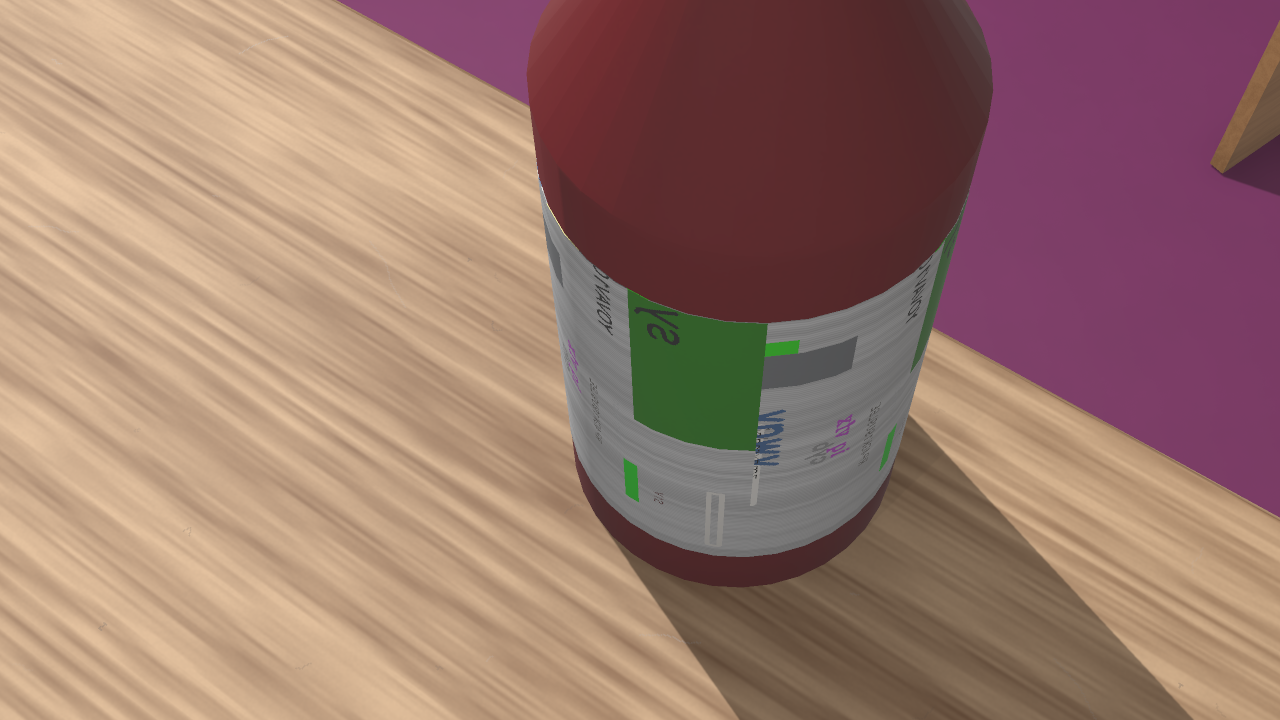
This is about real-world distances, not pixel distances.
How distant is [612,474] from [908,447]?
70 mm

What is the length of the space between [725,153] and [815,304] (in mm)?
28

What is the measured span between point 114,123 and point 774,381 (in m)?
0.20

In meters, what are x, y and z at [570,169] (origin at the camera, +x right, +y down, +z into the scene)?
(-0.009, -0.026, 0.202)

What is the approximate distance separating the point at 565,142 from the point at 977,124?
5.6 cm

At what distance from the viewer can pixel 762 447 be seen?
24.1cm

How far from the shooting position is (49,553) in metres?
0.30

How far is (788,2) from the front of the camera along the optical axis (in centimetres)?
18.0

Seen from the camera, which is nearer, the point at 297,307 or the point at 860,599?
the point at 860,599

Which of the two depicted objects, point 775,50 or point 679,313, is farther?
point 679,313

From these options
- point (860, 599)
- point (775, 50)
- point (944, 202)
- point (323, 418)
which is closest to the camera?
point (775, 50)

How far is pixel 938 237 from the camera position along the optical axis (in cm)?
21.1

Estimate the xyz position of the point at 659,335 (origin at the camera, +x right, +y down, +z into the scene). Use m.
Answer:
(0.003, -0.004, 0.218)

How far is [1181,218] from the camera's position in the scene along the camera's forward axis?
123.3 centimetres

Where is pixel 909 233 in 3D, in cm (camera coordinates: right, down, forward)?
(3.6, -1.7, 20.1)

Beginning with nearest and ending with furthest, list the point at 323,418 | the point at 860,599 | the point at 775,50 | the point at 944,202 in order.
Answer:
the point at 775,50
the point at 944,202
the point at 860,599
the point at 323,418

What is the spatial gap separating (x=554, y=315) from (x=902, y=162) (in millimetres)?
142

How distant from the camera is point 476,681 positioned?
283mm

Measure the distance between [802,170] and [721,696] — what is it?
0.413 ft

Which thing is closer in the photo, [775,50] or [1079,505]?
[775,50]

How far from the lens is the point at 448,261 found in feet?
1.09

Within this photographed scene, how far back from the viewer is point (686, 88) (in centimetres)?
18.7

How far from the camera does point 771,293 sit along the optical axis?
20.2cm
